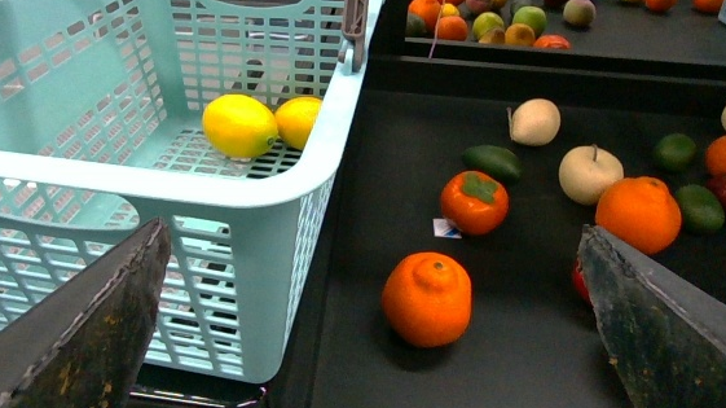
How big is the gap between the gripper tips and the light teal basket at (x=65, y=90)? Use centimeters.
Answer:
41.1
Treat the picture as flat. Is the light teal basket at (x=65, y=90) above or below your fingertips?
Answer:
above
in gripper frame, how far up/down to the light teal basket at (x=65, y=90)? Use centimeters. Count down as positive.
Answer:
11.9
